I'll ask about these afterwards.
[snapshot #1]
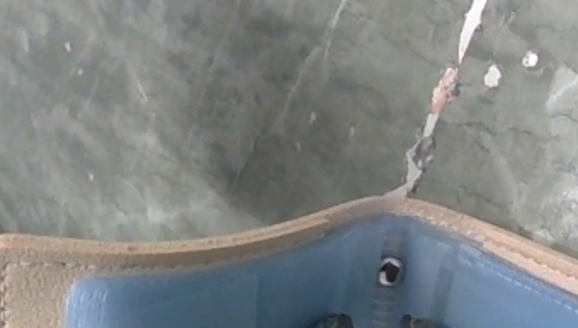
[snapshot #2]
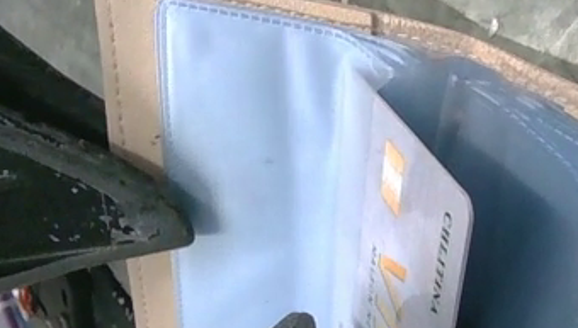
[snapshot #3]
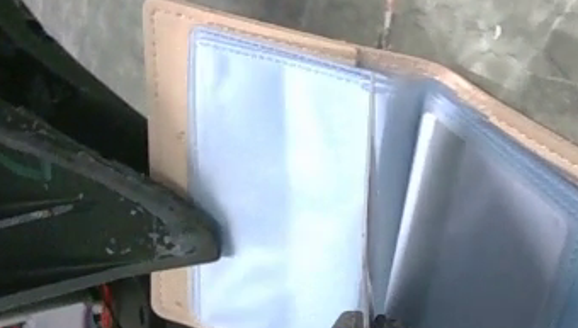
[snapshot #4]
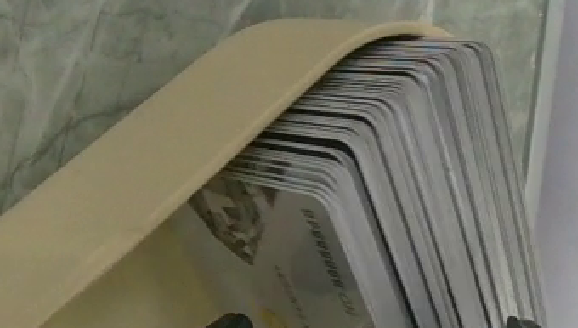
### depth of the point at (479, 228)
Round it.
It's 15 cm away.

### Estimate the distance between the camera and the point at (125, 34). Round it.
About 16 cm from the camera.

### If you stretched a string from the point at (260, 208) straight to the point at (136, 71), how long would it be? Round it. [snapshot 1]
Straight line: 7 cm.

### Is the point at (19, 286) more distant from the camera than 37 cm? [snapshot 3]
no

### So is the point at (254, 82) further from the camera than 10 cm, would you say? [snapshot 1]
yes

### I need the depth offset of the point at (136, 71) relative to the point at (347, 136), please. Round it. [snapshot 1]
Estimated 7 cm.

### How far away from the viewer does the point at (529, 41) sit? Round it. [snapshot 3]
Close to 15 cm.

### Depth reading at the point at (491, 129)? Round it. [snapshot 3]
The point at (491, 129) sits about 16 cm away.

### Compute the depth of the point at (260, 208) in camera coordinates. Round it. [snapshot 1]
Approximately 20 cm.

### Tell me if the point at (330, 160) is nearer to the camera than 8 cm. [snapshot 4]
no

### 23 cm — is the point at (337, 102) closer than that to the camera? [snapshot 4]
yes

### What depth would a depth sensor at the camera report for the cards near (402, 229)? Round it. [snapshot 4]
14 cm, roughly.

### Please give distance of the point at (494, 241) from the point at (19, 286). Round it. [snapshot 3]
About 14 cm, straight-line.

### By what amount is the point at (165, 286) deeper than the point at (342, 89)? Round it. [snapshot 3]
5 cm behind.

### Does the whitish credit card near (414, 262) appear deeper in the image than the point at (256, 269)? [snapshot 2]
no

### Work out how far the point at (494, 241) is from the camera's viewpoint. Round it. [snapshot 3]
It's about 16 cm away.

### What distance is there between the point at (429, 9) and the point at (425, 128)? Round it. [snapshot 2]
Around 2 cm, point to point.

